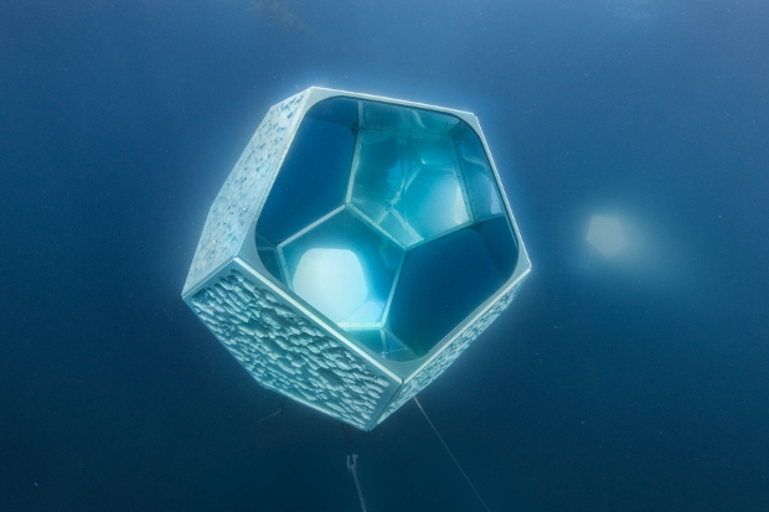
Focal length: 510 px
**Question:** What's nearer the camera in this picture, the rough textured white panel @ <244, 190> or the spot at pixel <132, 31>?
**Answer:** the rough textured white panel @ <244, 190>

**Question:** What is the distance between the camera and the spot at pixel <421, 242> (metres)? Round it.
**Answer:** roughly 6.25 metres

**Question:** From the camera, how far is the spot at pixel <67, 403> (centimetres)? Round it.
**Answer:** roughly 598 centimetres

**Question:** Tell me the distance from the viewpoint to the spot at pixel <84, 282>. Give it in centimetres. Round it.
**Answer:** roughly 605 centimetres

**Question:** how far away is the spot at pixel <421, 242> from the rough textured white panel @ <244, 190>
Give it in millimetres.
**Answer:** roughly 2555 millimetres

